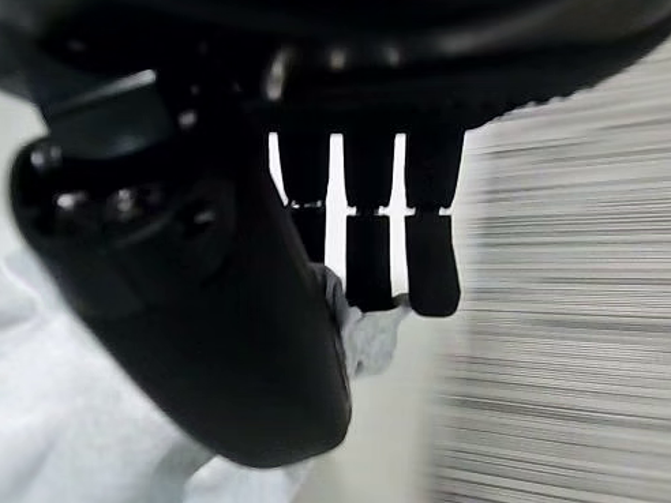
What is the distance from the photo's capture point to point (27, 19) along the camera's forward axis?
50 mm

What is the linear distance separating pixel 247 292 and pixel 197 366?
0.051ft

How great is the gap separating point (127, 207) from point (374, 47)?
39mm

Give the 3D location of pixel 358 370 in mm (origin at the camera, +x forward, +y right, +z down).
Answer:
(126, 7, 36)

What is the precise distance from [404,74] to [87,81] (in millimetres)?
43

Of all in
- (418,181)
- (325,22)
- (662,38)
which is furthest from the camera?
(418,181)

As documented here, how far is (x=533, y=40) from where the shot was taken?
57mm

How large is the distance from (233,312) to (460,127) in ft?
0.240

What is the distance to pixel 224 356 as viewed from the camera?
68 millimetres

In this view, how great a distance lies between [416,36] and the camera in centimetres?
5.3

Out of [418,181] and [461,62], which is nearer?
[461,62]

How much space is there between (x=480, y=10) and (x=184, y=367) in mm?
67

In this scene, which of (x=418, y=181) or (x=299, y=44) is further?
(x=418, y=181)

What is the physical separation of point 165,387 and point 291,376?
0.070 ft

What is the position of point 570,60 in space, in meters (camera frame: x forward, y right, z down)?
(0.063, 0.036, -0.029)

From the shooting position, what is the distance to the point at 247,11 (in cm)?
4.8

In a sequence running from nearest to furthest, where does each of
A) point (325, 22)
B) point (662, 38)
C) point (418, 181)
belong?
point (325, 22) → point (662, 38) → point (418, 181)

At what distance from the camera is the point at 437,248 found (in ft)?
0.415

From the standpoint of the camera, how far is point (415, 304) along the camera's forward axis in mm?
127

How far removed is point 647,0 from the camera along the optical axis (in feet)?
0.194

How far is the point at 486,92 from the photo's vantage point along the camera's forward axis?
0.214ft

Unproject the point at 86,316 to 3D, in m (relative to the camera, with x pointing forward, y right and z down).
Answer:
(0.060, -0.036, 0.010)
